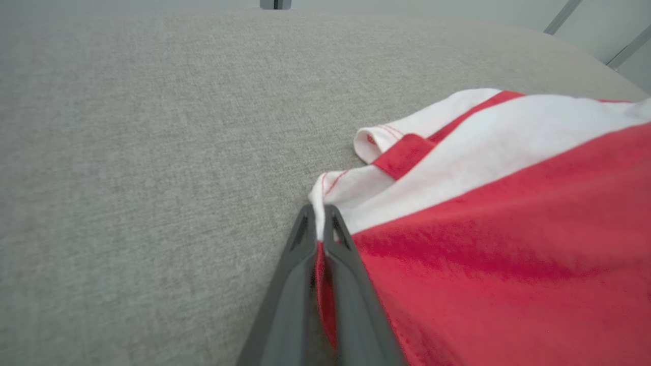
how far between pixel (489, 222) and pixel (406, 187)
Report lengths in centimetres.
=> 4 centimetres.
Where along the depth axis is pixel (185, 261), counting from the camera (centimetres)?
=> 8 centimetres.
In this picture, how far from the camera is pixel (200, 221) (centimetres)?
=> 9 centimetres.
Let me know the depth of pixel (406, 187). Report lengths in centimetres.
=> 11 centimetres.
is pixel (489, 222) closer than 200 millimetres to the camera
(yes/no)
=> Yes.
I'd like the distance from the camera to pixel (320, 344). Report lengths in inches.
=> 3 inches.
